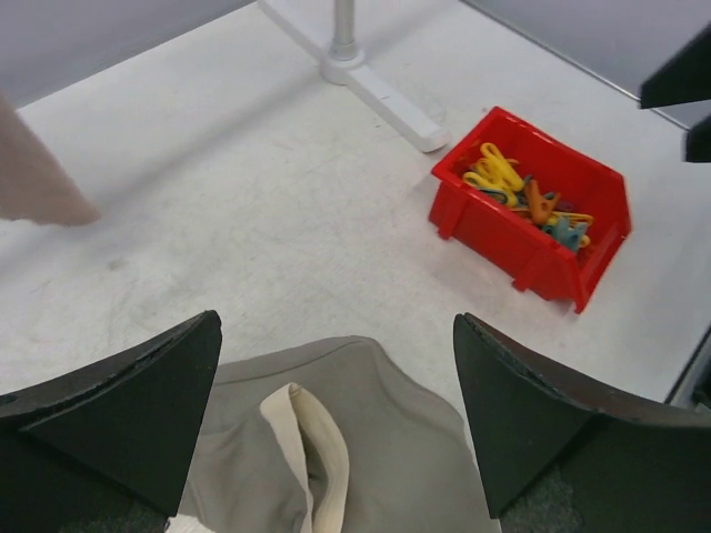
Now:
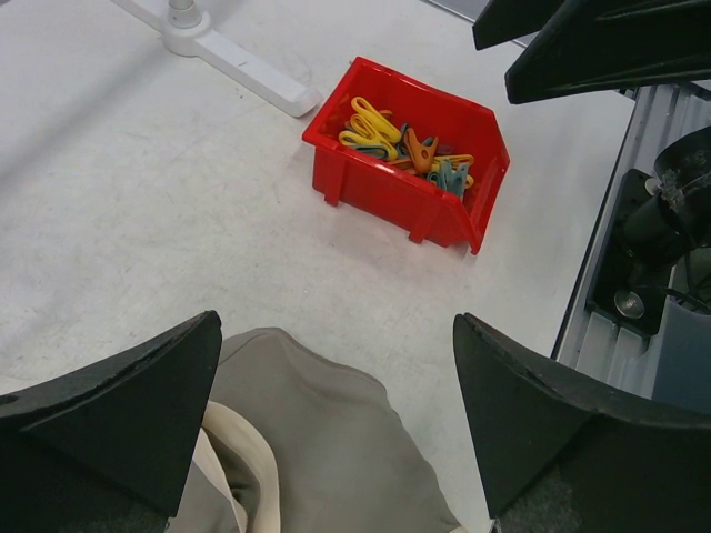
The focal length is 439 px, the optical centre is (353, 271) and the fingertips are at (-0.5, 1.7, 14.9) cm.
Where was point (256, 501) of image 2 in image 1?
[322, 493]
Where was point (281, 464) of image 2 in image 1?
[353, 465]
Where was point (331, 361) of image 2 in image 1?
[416, 382]
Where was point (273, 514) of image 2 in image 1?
[337, 509]
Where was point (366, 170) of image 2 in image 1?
[484, 211]
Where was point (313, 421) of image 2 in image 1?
[389, 433]
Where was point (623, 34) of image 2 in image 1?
out of view
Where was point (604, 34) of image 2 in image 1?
out of view
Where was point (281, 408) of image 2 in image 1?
[361, 414]
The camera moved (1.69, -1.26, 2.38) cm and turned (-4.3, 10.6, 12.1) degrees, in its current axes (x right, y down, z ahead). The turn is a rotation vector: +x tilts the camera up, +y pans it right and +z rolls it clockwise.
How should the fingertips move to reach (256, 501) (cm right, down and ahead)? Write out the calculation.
In image 1: (322, 493)
Lens distortion: small
Without the rotation = (322, 493) rotated by (4.3, -10.6, -12.1) degrees = (285, 467)
Disparity in y = 467 - 501 = -34 px
Pixels from centre = 467 - 271 = 196 px
Depth = (focal length * move down - pixels from centre * move ahead) / disparity = (439 * (-1.26) - 196 * 2.38) / (-34) = (-553.14 - 466.48) / (-34) = -1019.62 / (-34) = 30.0 cm
Right of the camera ~ -6.7 cm
Down from the camera ~ 15.9 cm
Offset = (right, down, depth) - fingertips = (-6.7, 15.9, 30.0) - (-0.5, 1.7, 14.9) = (-6.2, 14.2, 15.1) cm
Between the fingers? no
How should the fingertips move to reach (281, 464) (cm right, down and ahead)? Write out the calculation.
In image 1: (353, 465)
Lens distortion: small
Without the rotation = (353, 465) rotated by (4.3, -10.6, -12.1) degrees = (309, 433)
Disparity in y = 433 - 464 = -31 px
Pixels from centre = 433 - 271 = 162 px
Depth = (focal length * move down - pixels from centre * move ahead) / disparity = (439 * (-1.26) - 162 * 2.38) / (-31) = (-553.14 - 385.56) / (-31) = -938.7 / (-31) = 30.3 cm
Right of the camera ~ -5.0 cm
Down from the camera ~ 13.5 cm
Offset = (right, down, depth) - fingertips = (-5.0, 13.5, 30.3) - (-0.5, 1.7, 14.9) = (-4.5, 11.8, 15.4) cm
Between the fingers? no
